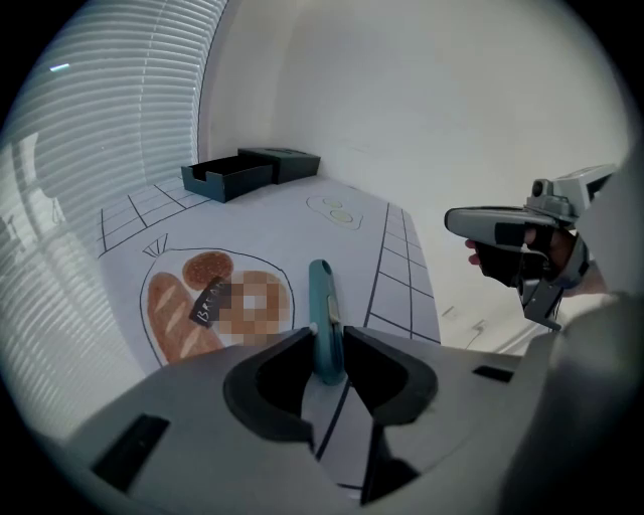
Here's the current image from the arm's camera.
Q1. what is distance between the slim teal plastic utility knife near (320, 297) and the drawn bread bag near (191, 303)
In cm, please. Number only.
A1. 10.8

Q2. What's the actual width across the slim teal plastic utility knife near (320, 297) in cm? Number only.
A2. 2.1

